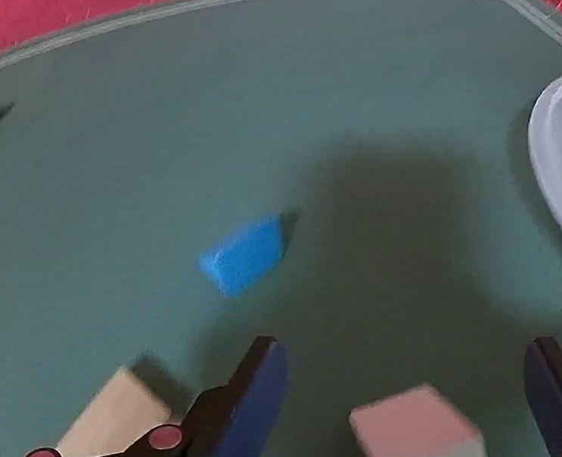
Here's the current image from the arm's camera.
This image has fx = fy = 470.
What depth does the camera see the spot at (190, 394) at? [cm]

16.2 centimeters.

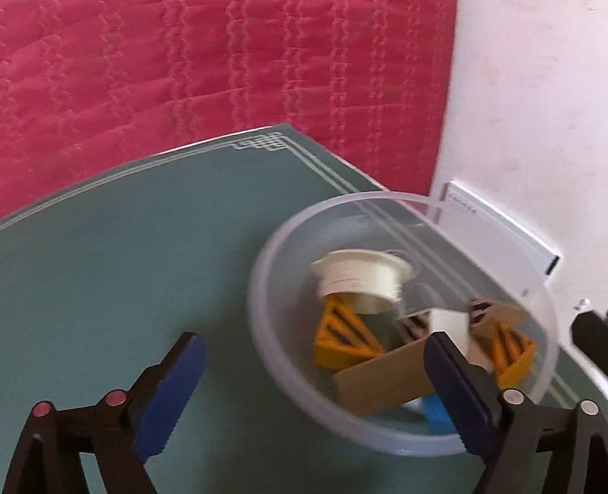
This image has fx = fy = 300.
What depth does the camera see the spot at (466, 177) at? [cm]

76.8 centimeters.

